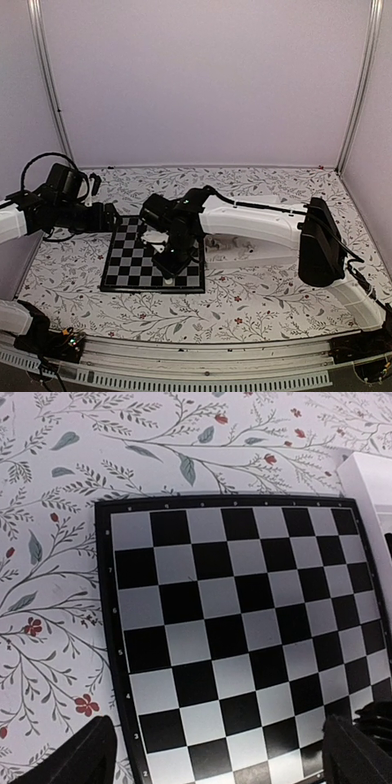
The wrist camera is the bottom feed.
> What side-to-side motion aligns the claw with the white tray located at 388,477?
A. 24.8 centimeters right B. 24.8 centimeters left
A.
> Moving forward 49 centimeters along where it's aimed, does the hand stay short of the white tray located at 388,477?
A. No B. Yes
A.
